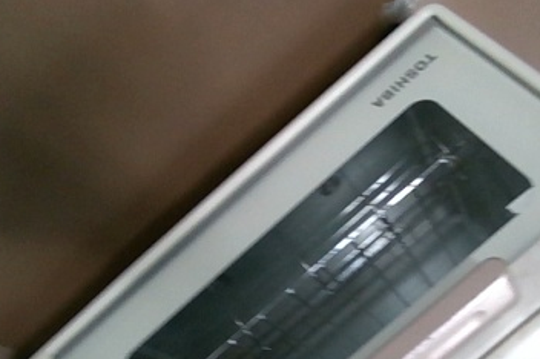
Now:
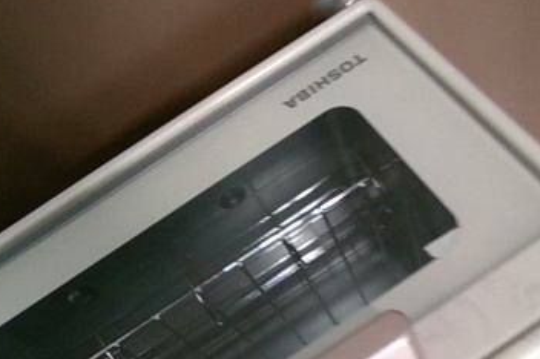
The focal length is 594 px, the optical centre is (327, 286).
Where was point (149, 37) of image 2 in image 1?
[256, 65]
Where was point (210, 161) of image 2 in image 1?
[319, 160]
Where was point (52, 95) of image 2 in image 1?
[187, 125]
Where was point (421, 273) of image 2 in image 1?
[508, 227]
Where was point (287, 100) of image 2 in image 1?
[375, 101]
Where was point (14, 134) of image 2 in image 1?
[161, 160]
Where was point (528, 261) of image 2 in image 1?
out of view
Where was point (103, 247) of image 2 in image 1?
[245, 240]
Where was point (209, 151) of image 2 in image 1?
[316, 151]
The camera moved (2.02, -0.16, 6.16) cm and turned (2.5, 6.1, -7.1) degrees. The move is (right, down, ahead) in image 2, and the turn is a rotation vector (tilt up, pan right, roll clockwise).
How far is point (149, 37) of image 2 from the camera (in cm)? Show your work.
Match in image 1: (256, 65)
Lens distortion: small
Without the rotation = (256, 65) rotated by (-2.5, -6.1, 7.1) degrees = (219, 80)
Parallax in x = 219 - 149 = 70 px
Pixels from centre = 219 - 327 = -108 px
Depth = (focal length * move right - pixels from centre * move ahead) / parallax = (594 * 2.02 - (-108) * 6.16) / 70 = (1199.88 - (-665.28)) / 70 = 1865.16 / 70 = 26.6 cm
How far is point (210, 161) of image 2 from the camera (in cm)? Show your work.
Match in image 1: (319, 160)
Lens distortion: small
Without the rotation = (319, 160) rotated by (-2.5, -6.1, 7.1) degrees = (270, 182)
Parallax in x = 270 - 210 = 60 px
Pixels from centre = 270 - 327 = -57 px
Depth = (focal length * move right - pixels from centre * move ahead) / parallax = (594 * 2.02 - (-57) * 6.16) / 60 = (1199.88 - (-351.12)) / 60 = 1551 / 60 = 25.9 cm
